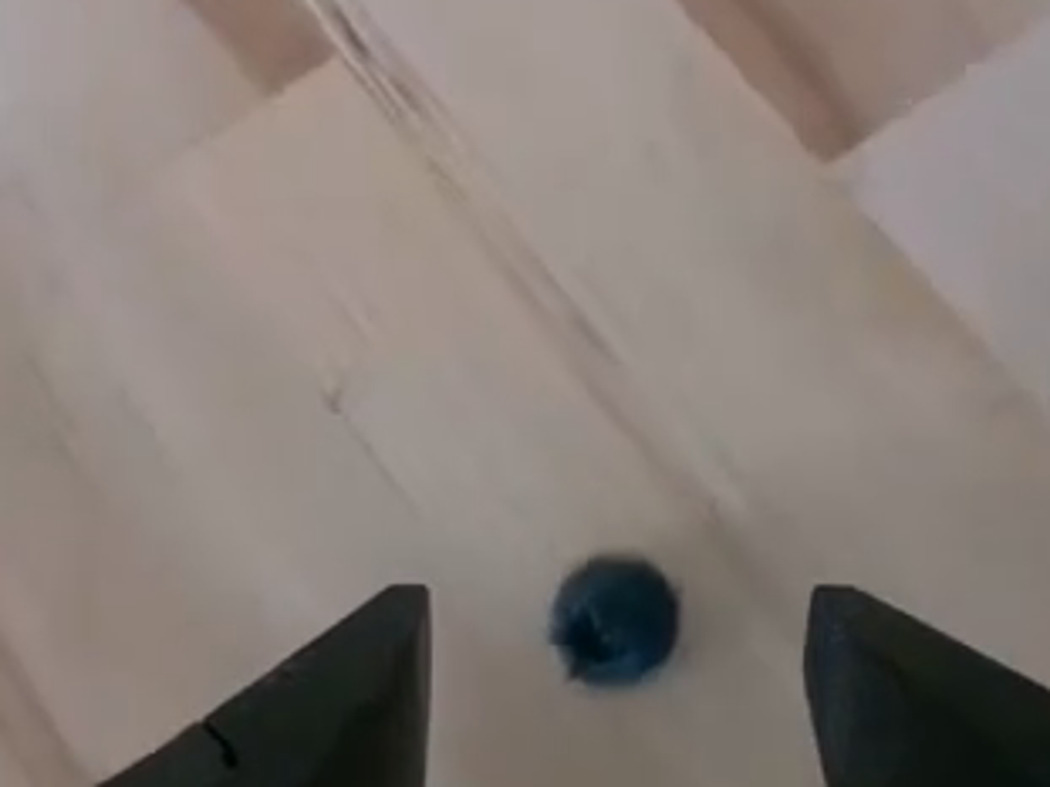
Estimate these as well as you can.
I'm curious how wide the berry at pixel 616,619 is. 1.5 centimeters
what is distance of the berry at pixel 616,619 to the camera 12.8 centimeters
